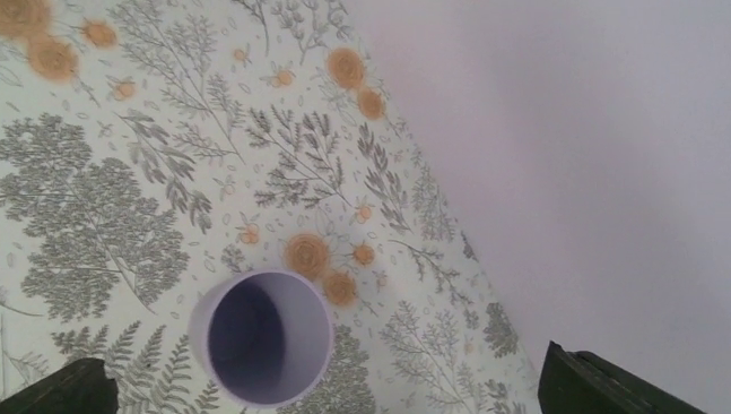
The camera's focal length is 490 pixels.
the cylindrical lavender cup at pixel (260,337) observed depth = 36.2cm
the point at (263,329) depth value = 36.1cm
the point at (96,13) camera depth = 34.7cm
